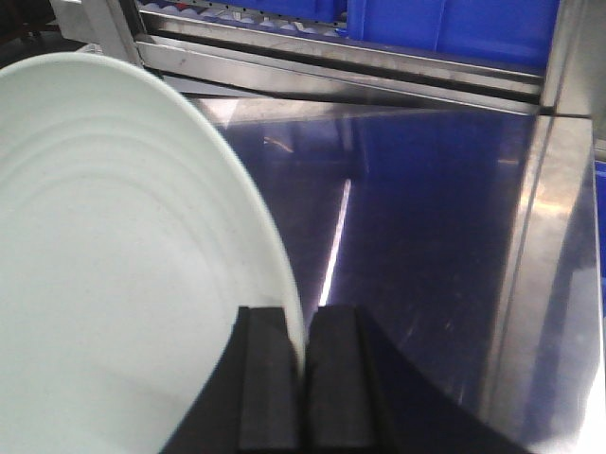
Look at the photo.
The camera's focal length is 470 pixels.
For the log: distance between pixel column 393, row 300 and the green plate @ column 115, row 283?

227 mm

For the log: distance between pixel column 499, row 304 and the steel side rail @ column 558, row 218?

113 mm

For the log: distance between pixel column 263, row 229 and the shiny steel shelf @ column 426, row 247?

285 mm

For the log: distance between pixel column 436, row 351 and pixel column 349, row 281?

82 mm

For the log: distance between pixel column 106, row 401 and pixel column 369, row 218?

290 mm

